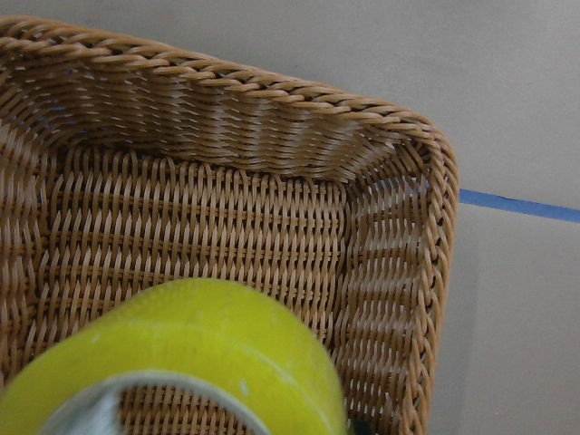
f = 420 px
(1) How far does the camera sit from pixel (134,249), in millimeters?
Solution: 235 millimeters
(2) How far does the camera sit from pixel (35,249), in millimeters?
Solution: 223 millimeters
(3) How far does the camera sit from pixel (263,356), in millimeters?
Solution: 149 millimeters
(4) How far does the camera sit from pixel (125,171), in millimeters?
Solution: 237 millimeters
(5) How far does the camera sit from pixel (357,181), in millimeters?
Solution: 262 millimeters
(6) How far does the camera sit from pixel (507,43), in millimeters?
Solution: 312 millimeters
